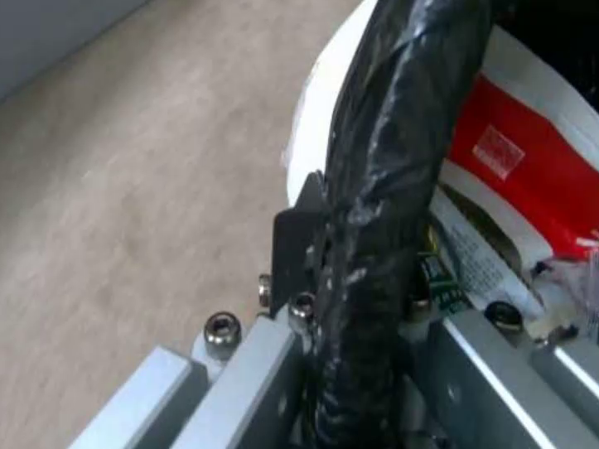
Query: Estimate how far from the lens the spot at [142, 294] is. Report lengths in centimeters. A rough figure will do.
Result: I'd estimate 41 centimeters.
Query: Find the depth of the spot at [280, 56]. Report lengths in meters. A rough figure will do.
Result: 0.46 meters or so.
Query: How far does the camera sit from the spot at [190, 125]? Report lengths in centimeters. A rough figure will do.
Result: The depth is 45 centimeters.
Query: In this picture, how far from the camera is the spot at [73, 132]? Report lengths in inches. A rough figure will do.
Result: Roughly 18 inches.
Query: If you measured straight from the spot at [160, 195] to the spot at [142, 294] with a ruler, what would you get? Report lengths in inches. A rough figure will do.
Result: 3 inches or so.
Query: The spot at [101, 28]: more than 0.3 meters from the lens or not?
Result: Yes.
